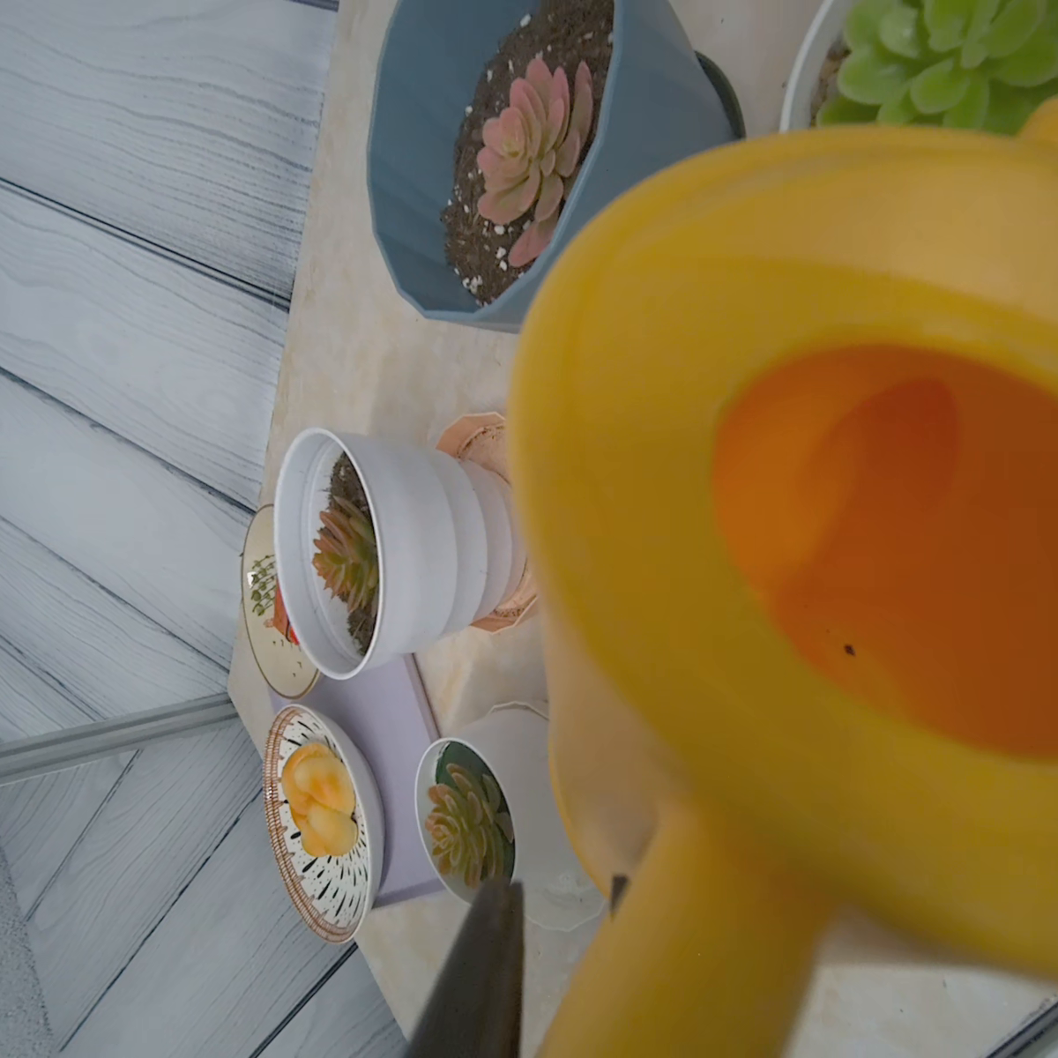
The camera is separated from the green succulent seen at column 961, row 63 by 0.159 m.
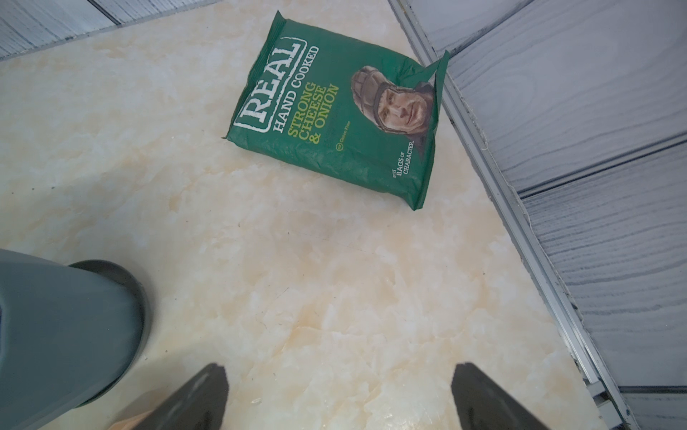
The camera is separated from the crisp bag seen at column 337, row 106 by 0.287 m.
